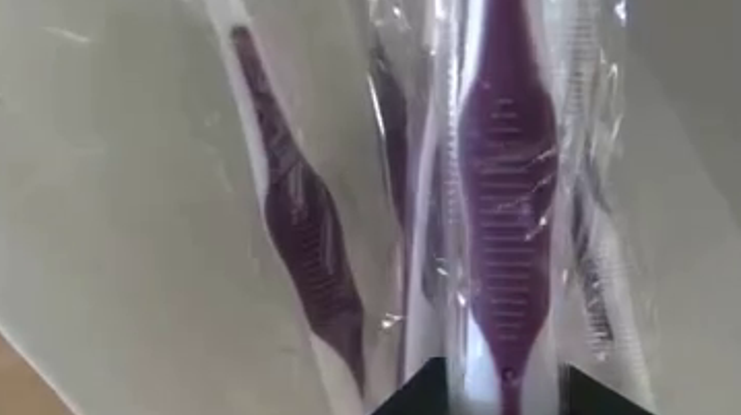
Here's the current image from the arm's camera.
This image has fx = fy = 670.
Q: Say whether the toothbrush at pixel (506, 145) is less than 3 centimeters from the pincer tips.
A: No.
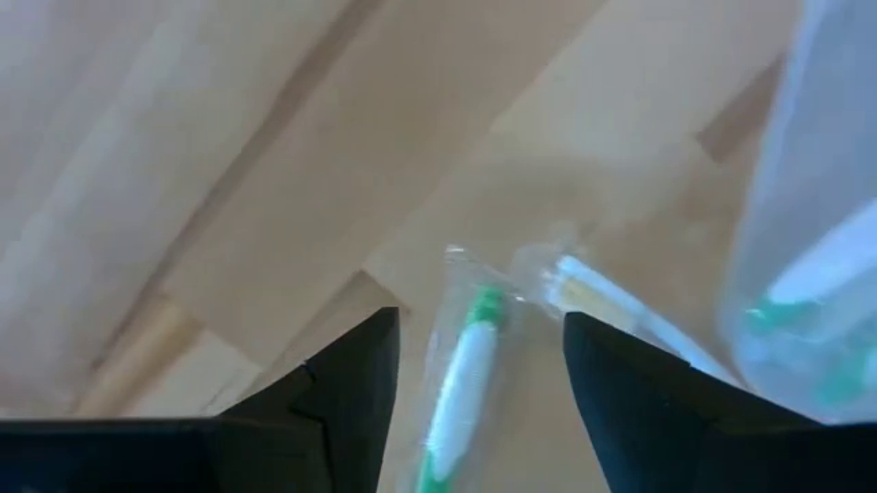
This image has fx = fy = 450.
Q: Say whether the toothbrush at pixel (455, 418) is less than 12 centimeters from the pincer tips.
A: Yes.
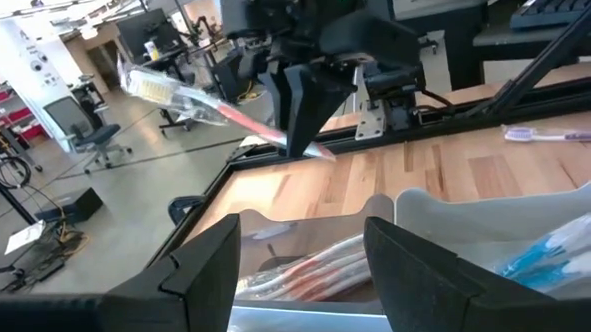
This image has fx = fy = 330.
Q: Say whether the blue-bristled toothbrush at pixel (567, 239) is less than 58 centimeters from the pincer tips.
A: Yes.
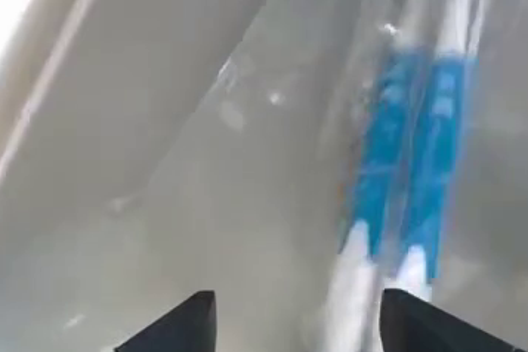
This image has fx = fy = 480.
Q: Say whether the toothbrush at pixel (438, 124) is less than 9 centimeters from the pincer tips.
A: Yes.
